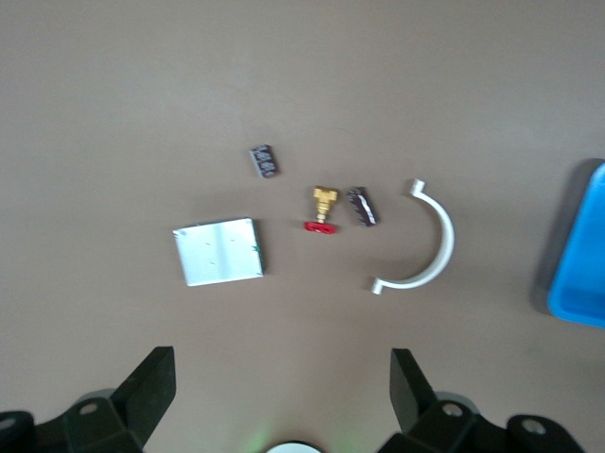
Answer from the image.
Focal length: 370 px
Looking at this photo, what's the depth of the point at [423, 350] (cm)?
65.1 centimeters
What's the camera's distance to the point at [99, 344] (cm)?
69.5 centimeters
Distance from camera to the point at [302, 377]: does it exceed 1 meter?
No
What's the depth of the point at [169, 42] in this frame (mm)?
568 millimeters
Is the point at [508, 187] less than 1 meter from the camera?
Yes
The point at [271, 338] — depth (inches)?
26.3 inches
